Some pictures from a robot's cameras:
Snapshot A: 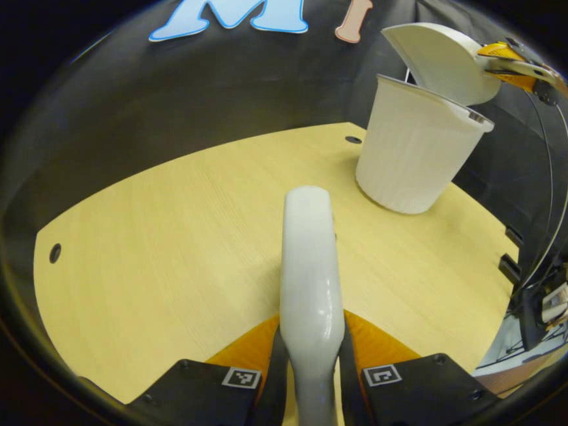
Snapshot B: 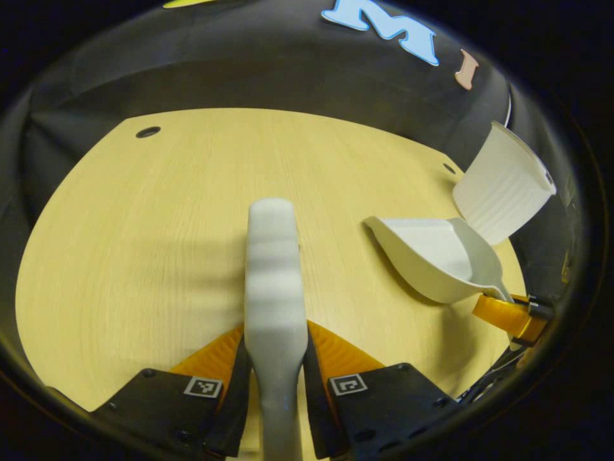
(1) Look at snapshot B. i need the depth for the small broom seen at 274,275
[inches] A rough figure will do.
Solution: 5 in.
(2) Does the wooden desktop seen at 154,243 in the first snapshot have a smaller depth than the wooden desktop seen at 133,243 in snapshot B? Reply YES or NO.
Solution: NO.
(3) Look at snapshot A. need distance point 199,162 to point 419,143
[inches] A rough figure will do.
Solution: 19 in.
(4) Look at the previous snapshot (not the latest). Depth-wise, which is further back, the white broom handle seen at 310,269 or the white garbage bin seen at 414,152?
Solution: The white garbage bin.
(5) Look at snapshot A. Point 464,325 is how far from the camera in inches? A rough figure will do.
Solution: 8 in.
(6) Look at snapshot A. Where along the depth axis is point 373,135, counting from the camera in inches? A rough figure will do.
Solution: 13 in.
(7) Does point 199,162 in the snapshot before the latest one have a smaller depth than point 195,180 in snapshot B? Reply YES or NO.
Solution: NO.
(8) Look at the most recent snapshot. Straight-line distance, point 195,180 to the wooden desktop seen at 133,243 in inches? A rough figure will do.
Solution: 5 in.
